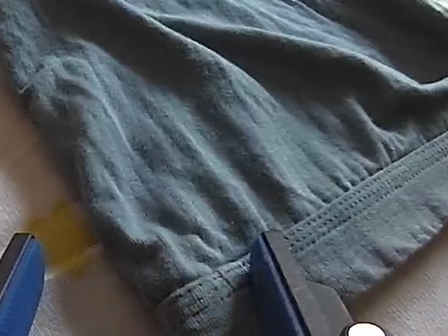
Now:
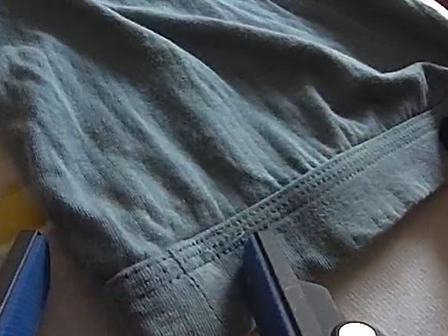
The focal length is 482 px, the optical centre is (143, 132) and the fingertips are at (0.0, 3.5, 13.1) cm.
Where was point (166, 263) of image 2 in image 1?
[217, 282]
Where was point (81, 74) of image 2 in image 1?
[127, 88]
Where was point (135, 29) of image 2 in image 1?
[179, 40]
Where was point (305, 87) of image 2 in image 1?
[347, 99]
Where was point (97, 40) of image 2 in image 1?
[140, 51]
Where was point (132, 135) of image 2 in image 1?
[181, 152]
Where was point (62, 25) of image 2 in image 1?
[104, 35]
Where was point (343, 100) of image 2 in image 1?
[384, 112]
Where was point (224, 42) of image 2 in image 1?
[266, 53]
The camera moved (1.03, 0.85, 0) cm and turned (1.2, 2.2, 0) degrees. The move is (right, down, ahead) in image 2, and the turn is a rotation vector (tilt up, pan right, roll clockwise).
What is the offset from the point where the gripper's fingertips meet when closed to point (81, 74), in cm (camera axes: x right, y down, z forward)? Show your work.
In image 1: (127, 88)
Lens distortion: small
Corrected for the turn = (127, 88) rotated by (-1.2, -2.2, 0) degrees = (108, 98)
Parallax in x = 108 − 81 = 27 px
Pixels from centre = 108 − 143 = -35 px
Depth = (focal length × move right − pixels from centre × move ahead) ÷ parallax = (482 × 1.03 − (-35) × 0) ÷ 27 = (496.46 − 0) ÷ 27 = 496.46 ÷ 27 = 18.4 cm
Right of the camera = (x − centre x) × depth ÷ focal length = (81 − 143) × 18.4 ÷ 482 = -2.4 cm
Down from the camera = (y − centre y) × depth ÷ focal length = (74 − 132) × 18.4 ÷ 482 = -2.2 cm
From the fingertips = (right, down, depth) − fingertips = (-2.4, -2.2, 18.4) − (0.0, 3.5, 13.1) = (-2.4, -5.7, 5.3) cm
Between the fingers? no
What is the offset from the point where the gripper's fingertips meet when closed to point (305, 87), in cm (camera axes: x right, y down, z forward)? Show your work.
In image 1: (347, 99)
Lens distortion: significant, but it mostly cancels in the depth
Corrected for the turn = (347, 99) rotated by (-1.2, -2.2, 0) degrees = (325, 110)
Parallax in y = 110 − 87 = 23 px
Pixels from centre = 110 − 132 = -22 px
Depth = (focal length × move down − pixels from centre × move ahead) ÷ parallax = (482 × 0.85 − (-22) × 0) ÷ 23 = (409.7 − 0) ÷ 23 = 409.7 ÷ 23 = 17.8 cm
Right of the camera ≈ 6.2 cm
Down from the camera ≈ -1.8 cm
From the fingertips = (right, down, depth) − fingertips = (6.2, -1.8, 17.8) − (0.0, 3.5, 13.1) = (6.2, -5.3, 4.7) cm
Between the fingers? no
